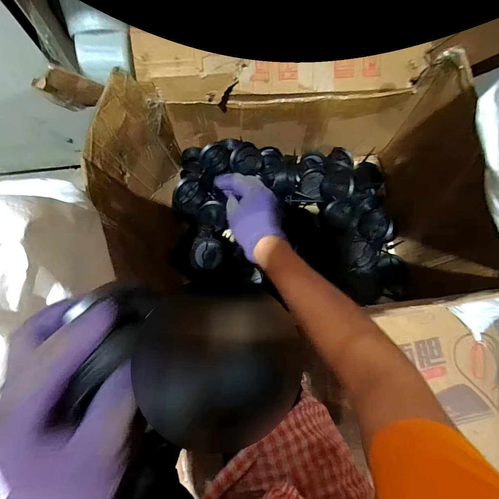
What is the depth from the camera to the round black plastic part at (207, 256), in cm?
68.9
